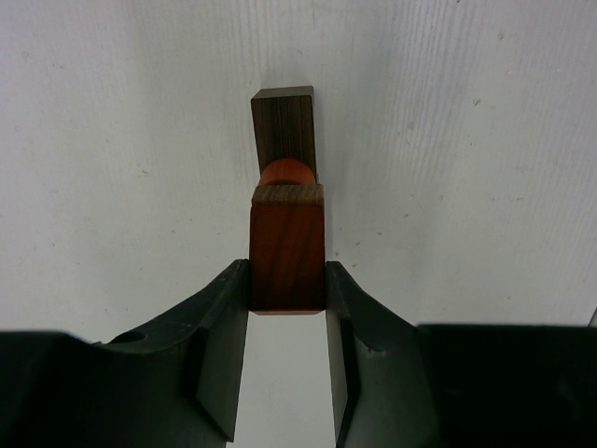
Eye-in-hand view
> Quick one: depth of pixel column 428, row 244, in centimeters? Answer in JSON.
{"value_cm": 24.7}
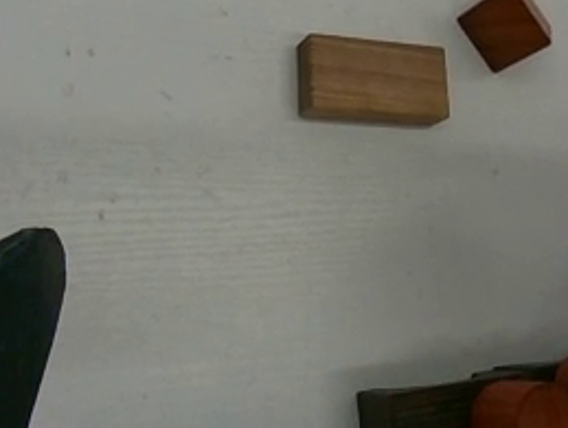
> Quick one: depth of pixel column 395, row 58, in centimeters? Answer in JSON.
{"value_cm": 33.3}
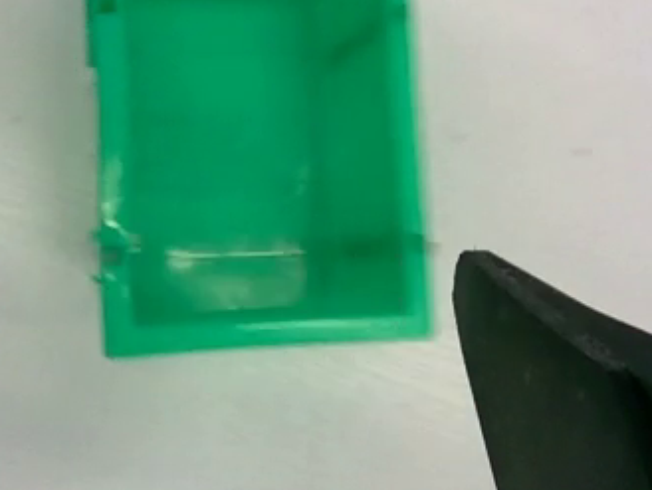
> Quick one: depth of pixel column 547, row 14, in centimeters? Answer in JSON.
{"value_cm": 40.6}
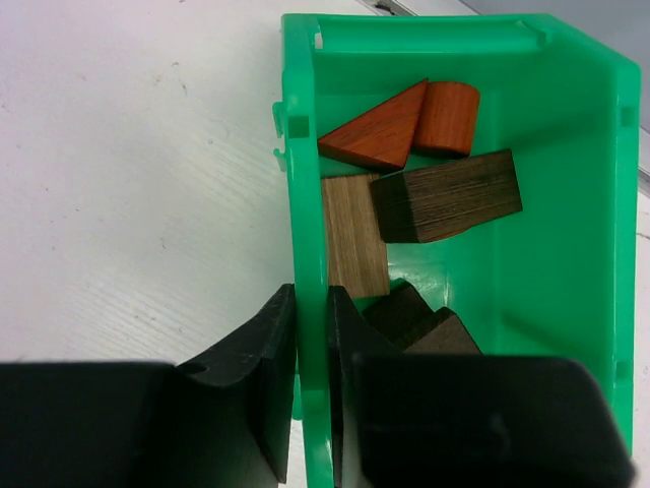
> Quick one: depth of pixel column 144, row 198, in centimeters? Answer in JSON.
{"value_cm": 19.7}
